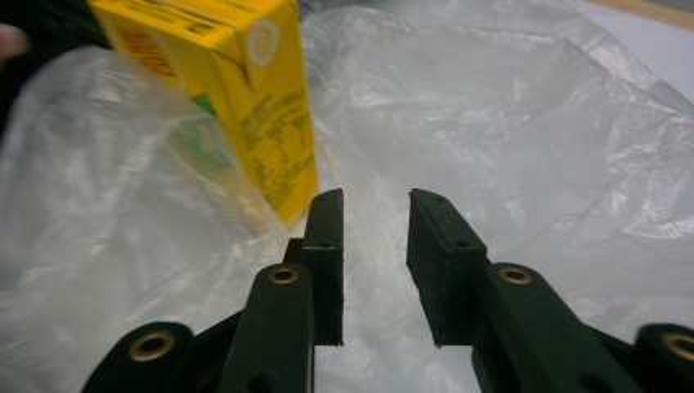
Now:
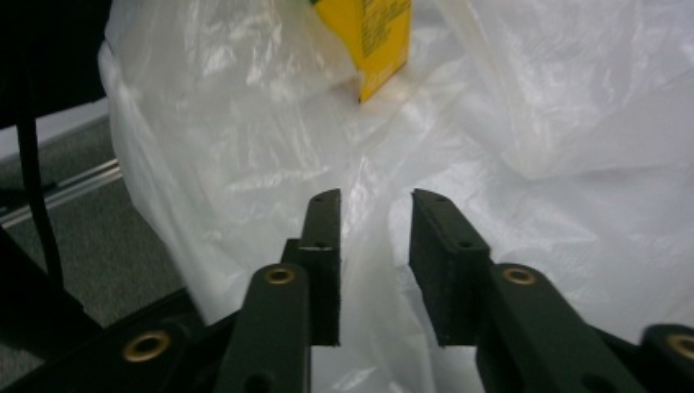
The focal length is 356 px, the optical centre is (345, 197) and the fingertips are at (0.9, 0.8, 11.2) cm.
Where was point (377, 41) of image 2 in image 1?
[282, 199]
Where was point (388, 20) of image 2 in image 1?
[292, 179]
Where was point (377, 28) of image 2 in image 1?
[280, 190]
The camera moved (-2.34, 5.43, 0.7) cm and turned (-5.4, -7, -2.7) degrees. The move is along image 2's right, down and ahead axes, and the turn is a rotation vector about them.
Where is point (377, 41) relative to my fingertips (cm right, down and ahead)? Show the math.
Match in image 1: (282, 199)
Lens distortion: small
Without the rotation = (282, 199) rotated by (5.4, 7, 2.7) degrees = (327, 164)
Parallax in y = 164 − 41 = 123 px
Pixels from centre = 164 − 197 = -33 px
Depth = (focal length × move down − pixels from centre × move ahead) ÷ parallax = (356 × 5.43 − (-33) × 0.7) ÷ 123 = (1933.08 − (-23.1)) ÷ 123 = 1956.18 ÷ 123 = 15.9 cm
Right of the camera = (x − centre x) × depth ÷ focal length = (377 − 345) × 15.9 ÷ 356 = 1.4 cm
Down from the camera = (y − centre y) × depth ÷ focal length = (41 − 197) × 15.9 ÷ 356 = -7.0 cm
Offset = (right, down, depth) − fingertips = (1.4, -7.0, 15.9) − (0.9, 0.8, 11.2) = (0.5, -7.8, 4.7) cm
Between the fingers? no
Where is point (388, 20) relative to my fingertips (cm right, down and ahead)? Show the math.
Match in image 1: (292, 179)
Lens distortion: small
Without the rotation = (292, 179) rotated by (5.4, 7, 2.7) degrees = (337, 144)
Parallax in y = 144 − 20 = 124 px
Pixels from centre = 144 − 197 = -53 px
Depth = (focal length × move down − pixels from centre × move ahead) ÷ parallax = (356 × 5.43 − (-53) × 0.7) ÷ 124 = (1933.08 − (-37.1)) ÷ 124 = 1970.18 ÷ 124 = 15.9 cm
Right of the camera = (x − centre x) × depth ÷ focal length = (388 − 345) × 15.9 ÷ 356 = 1.9 cm
Down from the camera = (y − centre y) × depth ÷ focal length = (20 − 197) × 15.9 ÷ 356 = -7.9 cm
Offset = (right, down, depth) − fingertips = (1.9, -7.9, 15.9) − (0.9, 0.8, 11.2) = (1.0, -8.7, 4.7) cm
Between the fingers? no
